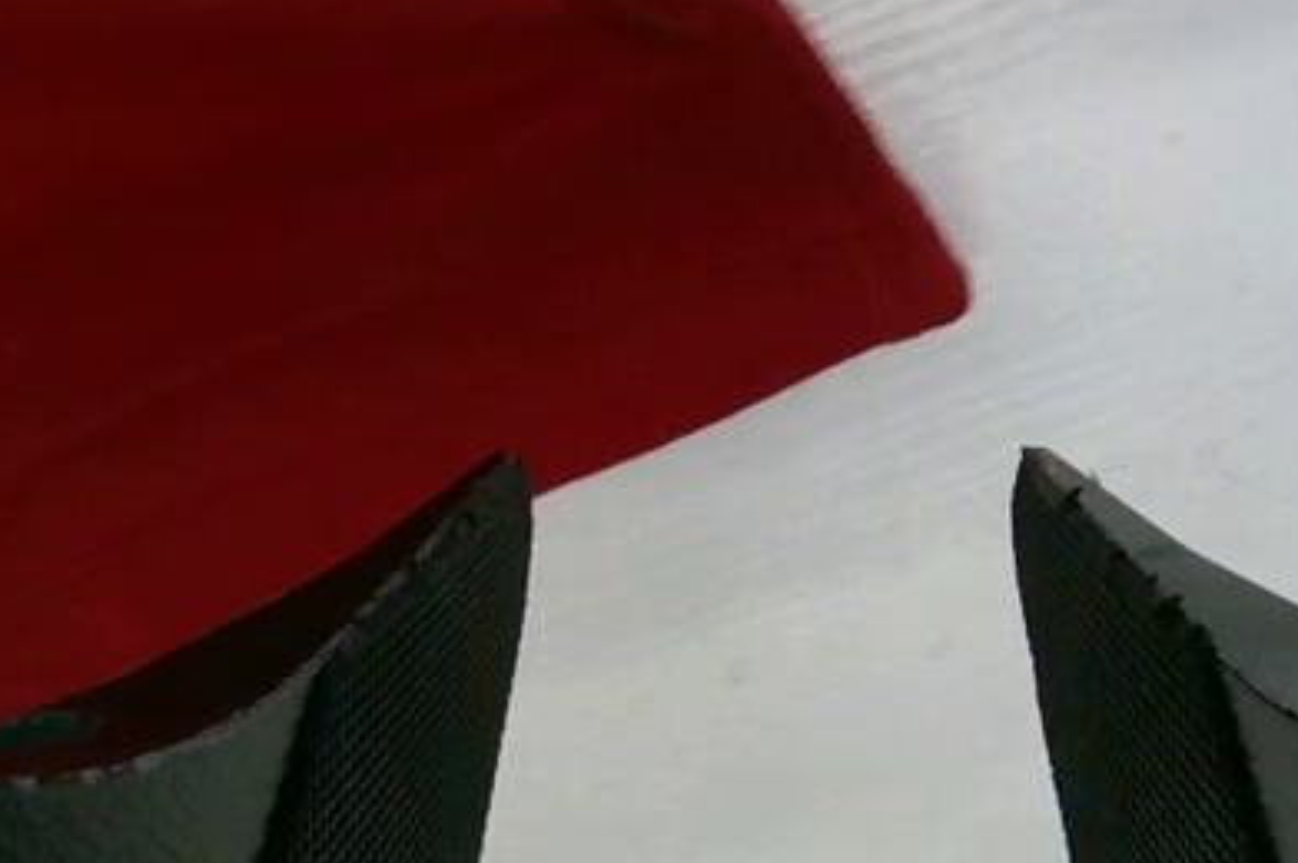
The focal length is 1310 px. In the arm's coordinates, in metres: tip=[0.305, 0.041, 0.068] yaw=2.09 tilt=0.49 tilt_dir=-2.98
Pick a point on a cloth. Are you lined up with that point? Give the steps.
Cloth: pixel (151, 227)
Going straight down, the gripper lands at: (709, 266)
Error right in the picture ≈ -0.078 m
Error up in the picture ≈ 0.012 m
Picture right, in the arm's axes = (cos(yaw), sin(yaw)) = (cos(2.09), sin(2.09)) = (-0.496, 0.868)
Picture up, in the arm's axes = (-sin(yaw), cos(yaw)) = (-0.868, -0.496)
Move = error right * picture right + error up * picture up = -0.078 * (-0.496, 0.868) + 0.012 * (-0.868, -0.496) = (0.028, -0.074) m
Target = tip + move = (0.305, 0.041) + (0.028, -0.074) = (0.333, -0.033) m
Distance to move = sqrt(0.028^2 + (-0.074)^2) = 0.079 m
Lined up (within 0.02 m)? 0.079 >= 0.02, so no
